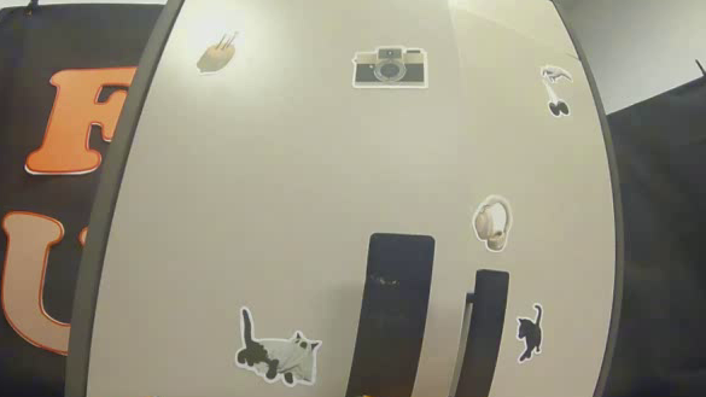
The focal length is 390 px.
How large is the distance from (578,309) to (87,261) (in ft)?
1.459

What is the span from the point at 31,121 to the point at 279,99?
735 mm

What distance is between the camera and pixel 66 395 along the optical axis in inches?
7.70

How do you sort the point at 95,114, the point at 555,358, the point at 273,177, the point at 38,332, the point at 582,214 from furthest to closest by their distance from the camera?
the point at 95,114 > the point at 38,332 > the point at 582,214 > the point at 555,358 > the point at 273,177

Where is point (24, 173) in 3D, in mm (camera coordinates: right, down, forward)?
(-676, -73, 590)

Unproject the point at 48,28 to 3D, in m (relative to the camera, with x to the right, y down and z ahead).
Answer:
(-0.770, -0.550, 0.697)

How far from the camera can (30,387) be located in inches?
19.92

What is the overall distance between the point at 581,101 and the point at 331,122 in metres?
0.341

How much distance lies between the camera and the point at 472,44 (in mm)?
402

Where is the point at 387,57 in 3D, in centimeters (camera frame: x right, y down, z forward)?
(3.2, -12.4, 28.4)

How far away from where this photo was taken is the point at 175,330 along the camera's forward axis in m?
0.230

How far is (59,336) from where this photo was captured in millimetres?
553

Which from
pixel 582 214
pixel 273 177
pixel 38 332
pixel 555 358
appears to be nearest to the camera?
pixel 273 177

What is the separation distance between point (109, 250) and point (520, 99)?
426 mm

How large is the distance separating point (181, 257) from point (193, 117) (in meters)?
0.125

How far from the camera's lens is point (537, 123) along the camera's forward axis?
0.377 metres

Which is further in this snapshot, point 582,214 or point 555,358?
point 582,214

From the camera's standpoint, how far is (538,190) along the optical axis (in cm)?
35.1

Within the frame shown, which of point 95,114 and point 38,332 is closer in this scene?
point 38,332

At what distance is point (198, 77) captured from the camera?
11.40 inches

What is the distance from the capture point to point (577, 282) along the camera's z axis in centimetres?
33.3

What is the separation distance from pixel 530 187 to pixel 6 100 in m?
1.038

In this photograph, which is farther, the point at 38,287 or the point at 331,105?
the point at 38,287
